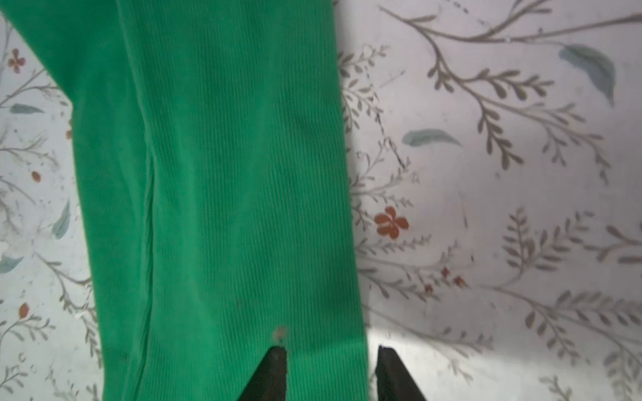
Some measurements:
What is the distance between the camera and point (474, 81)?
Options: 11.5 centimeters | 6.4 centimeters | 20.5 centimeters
11.5 centimeters
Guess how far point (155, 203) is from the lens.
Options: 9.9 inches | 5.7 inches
5.7 inches
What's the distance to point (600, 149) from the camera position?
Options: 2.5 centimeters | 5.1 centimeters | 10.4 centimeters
10.4 centimeters
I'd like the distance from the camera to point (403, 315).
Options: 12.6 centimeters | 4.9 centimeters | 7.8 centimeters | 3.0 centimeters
12.6 centimeters
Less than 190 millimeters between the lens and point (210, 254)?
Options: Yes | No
Yes
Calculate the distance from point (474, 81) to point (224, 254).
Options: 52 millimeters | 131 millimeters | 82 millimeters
131 millimeters
